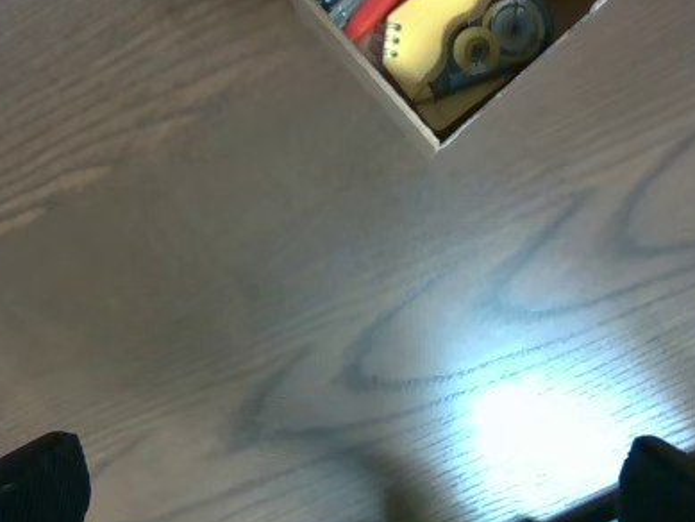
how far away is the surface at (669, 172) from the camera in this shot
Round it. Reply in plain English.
Its depth is about 39 centimeters.
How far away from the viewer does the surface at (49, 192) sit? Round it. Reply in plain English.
Maybe 42 centimeters.
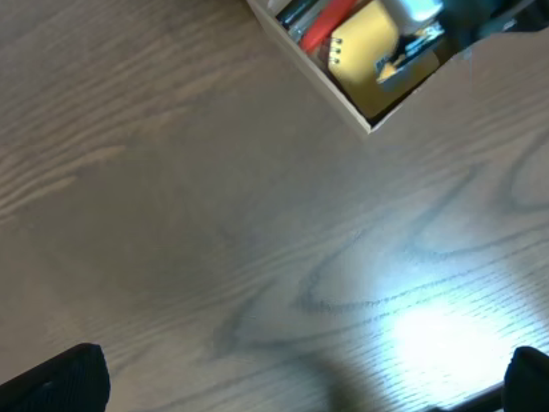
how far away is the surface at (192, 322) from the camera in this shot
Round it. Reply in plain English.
Its depth is about 44 centimeters.
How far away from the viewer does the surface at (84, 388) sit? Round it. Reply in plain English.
Maybe 9 centimeters.
